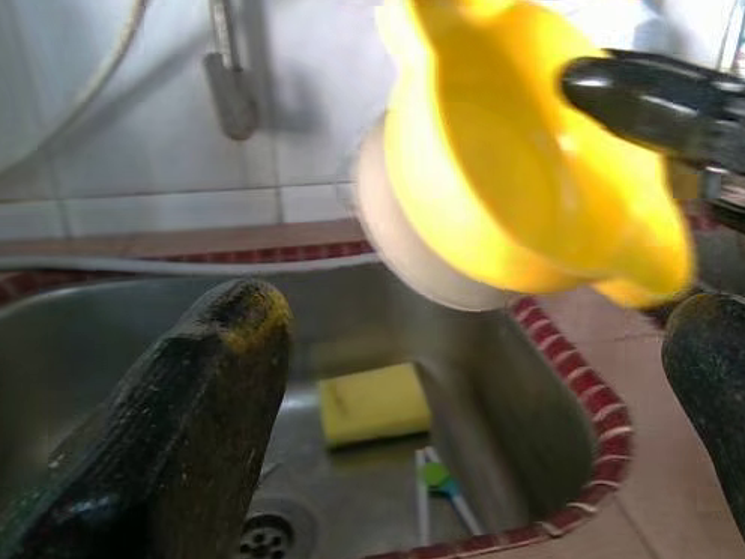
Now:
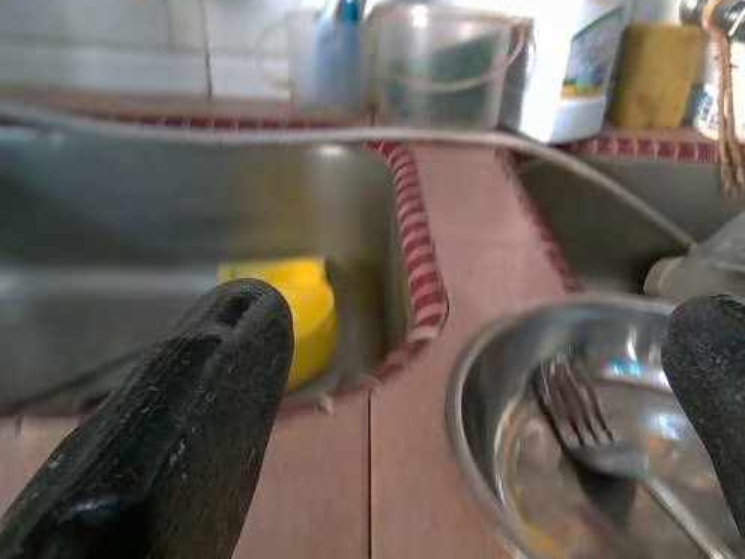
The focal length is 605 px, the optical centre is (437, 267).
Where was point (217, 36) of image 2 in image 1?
[287, 171]
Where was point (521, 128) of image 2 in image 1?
hidden
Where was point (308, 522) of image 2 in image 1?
out of view
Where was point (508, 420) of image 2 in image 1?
hidden
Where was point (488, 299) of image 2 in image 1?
[652, 392]
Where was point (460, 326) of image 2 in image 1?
[647, 421]
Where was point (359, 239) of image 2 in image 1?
[446, 342]
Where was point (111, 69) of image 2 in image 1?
[189, 213]
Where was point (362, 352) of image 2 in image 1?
[480, 449]
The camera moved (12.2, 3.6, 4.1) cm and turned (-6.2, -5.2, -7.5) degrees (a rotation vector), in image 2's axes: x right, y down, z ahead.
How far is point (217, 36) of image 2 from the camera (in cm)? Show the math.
In image 1: (287, 171)
Lens distortion: small
Corrected for the turn = (287, 171) rotated by (6.2, 5.2, 7.5) degrees = (359, 89)
Shift in x = 359 - 217 = 142 px
Pixels from centre = 359 - 437 = -78 px
Depth = (focal length * move right - pixels from centre * move ahead) / shift = (605 * 12.2 - (-78) * 4.1) / 142 = (7381 - (-319.8)) / 142 = 7700.8 / 142 = 54.2 cm
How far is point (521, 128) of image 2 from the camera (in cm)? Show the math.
In image 1: hidden, so can't triangulate
Depth ≈ 51.7 cm
